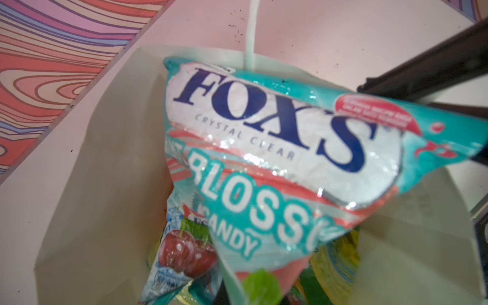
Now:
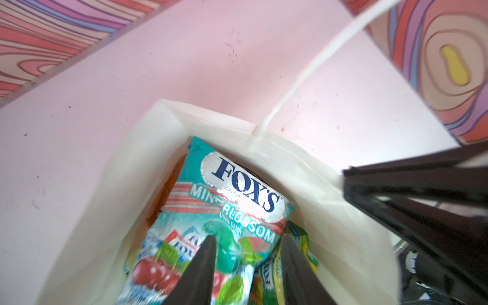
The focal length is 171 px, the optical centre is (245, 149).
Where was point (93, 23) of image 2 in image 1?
[108, 38]
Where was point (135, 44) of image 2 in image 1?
[146, 49]
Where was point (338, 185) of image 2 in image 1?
moved
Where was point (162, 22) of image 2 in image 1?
[166, 21]
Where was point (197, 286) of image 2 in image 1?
on the gripper
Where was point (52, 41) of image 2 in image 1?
[79, 63]
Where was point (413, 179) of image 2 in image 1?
moved
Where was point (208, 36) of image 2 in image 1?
[211, 23]
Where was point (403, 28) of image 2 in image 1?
out of view
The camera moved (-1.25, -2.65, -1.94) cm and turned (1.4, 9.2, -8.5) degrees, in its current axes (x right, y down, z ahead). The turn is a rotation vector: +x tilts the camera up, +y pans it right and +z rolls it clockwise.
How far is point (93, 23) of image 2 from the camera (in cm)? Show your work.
Same point in image 1: (108, 38)
Lens distortion: small, but non-square pixels can throw off triangulation
Estimated depth ≈ 37.5 cm
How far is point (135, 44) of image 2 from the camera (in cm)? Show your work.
Same point in image 1: (146, 49)
Lens distortion: small, but non-square pixels can throw off triangulation
Estimated depth ≈ 39.1 cm
